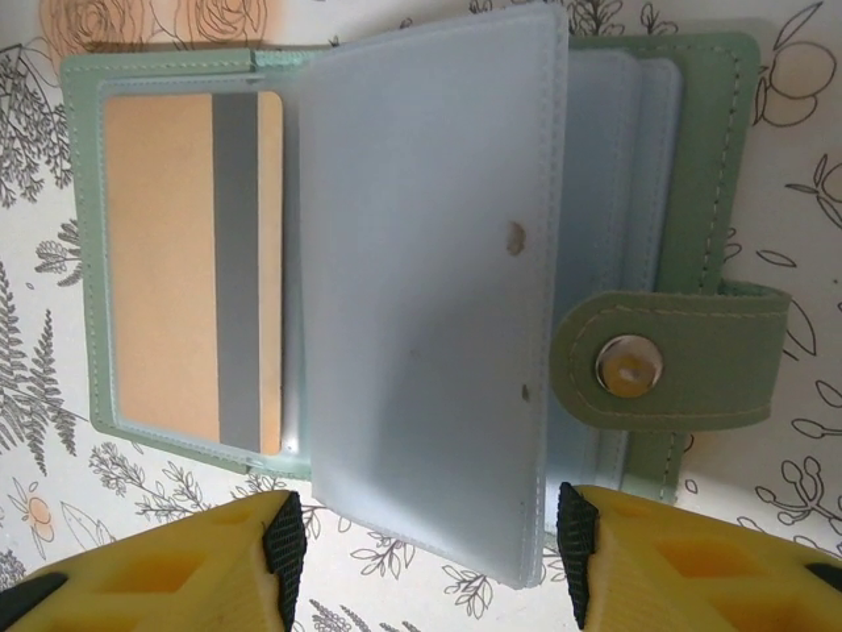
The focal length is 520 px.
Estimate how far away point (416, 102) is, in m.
0.084
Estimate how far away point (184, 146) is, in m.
0.122
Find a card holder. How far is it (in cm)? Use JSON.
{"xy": [483, 190], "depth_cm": 8.1}
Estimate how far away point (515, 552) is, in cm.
9.0
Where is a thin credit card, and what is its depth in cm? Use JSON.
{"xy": [194, 178], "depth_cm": 12.2}
